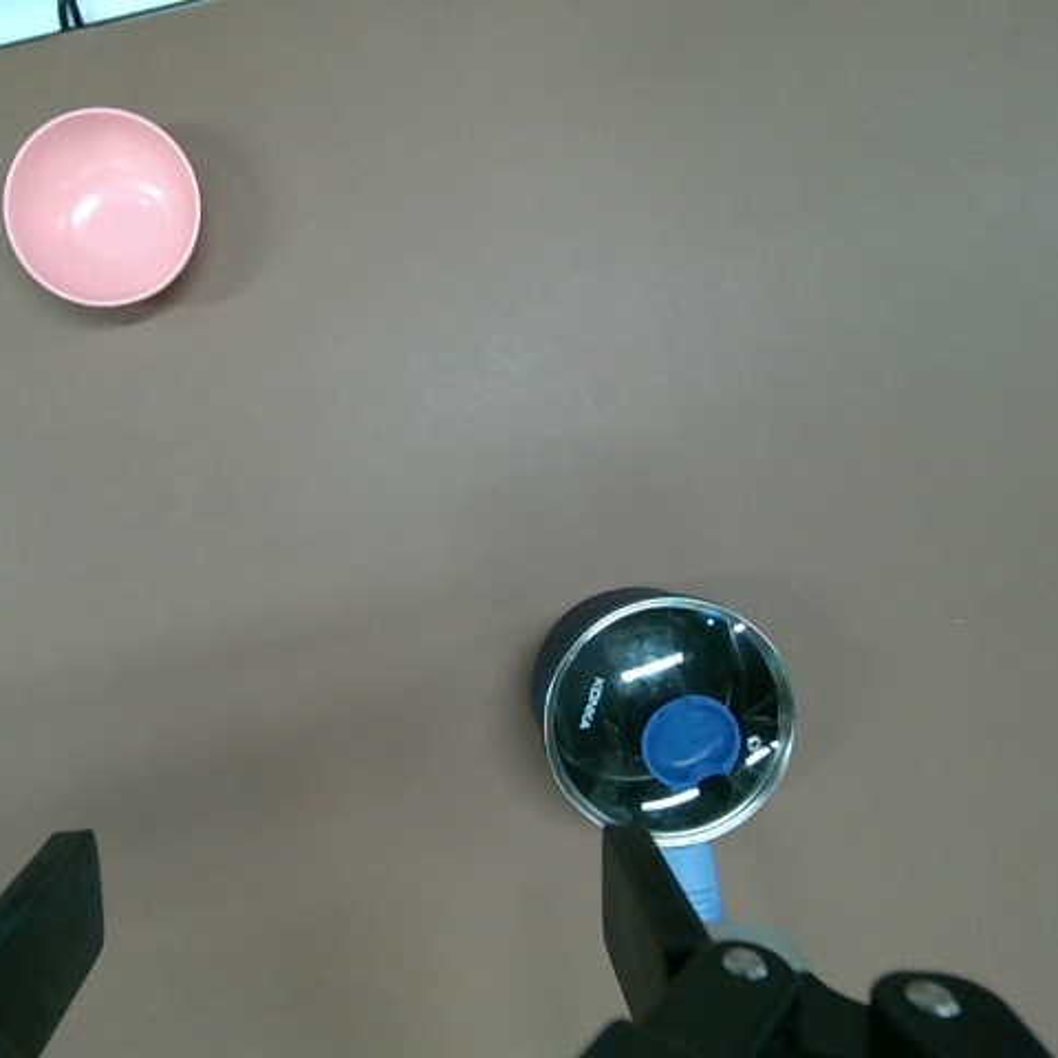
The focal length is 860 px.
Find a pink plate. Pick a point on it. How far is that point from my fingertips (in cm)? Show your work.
Where the fingertips would meet: pixel (352, 843), depth ≈ 16.4 cm
Pink plate: pixel (102, 203), depth ≈ 61.9 cm
Forward = object depth - fingertip depth = 61.9 - 16.4 = 45.5 cm
Right of the fingertips ≈ -21.3 cm
Down from the fingertips ≈ -30.0 cm
Straight-line distance = sqrt(forward^2 + right^2 + down^2) = sqrt(45.5^2 + (-21.3)^2 + (-30.0)^2) = 58.5 cm
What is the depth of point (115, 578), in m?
0.655
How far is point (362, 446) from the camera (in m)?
0.648
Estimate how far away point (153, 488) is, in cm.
65.1
